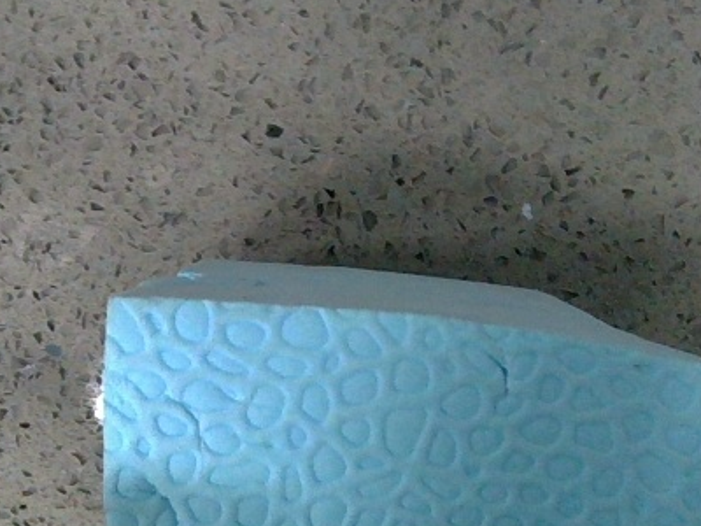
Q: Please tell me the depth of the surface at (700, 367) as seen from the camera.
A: The surface at (700, 367) sits about 66mm away.
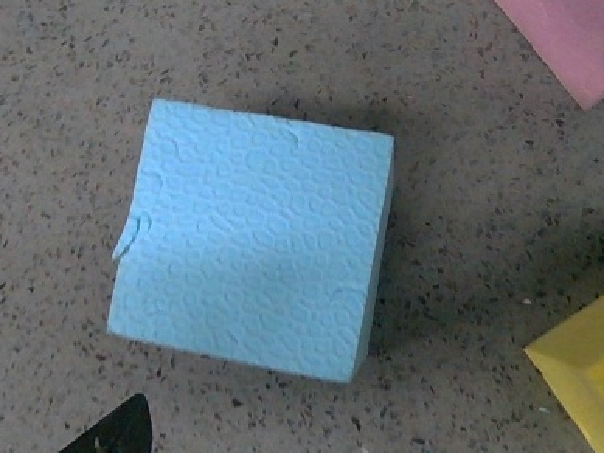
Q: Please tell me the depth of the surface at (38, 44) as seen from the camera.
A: The surface at (38, 44) sits about 223mm away.
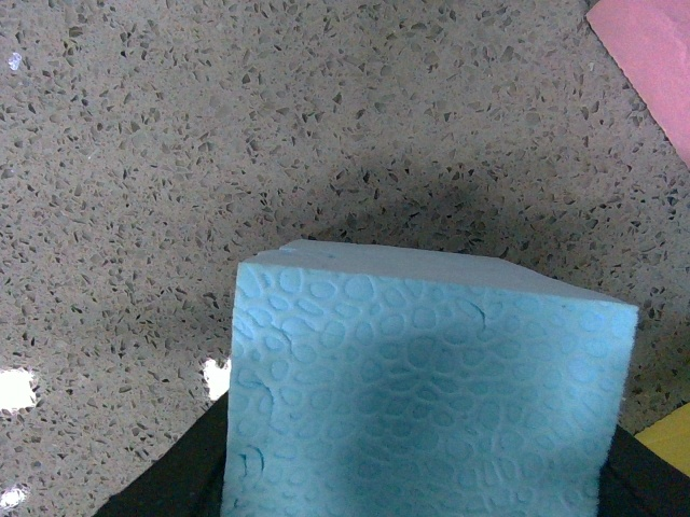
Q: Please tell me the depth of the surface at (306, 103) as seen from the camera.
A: The surface at (306, 103) sits about 114mm away.
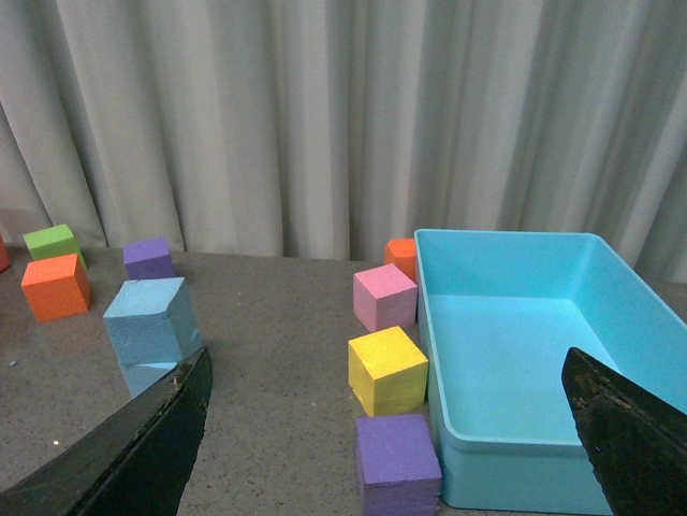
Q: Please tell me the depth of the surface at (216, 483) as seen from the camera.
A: The surface at (216, 483) sits about 368mm away.
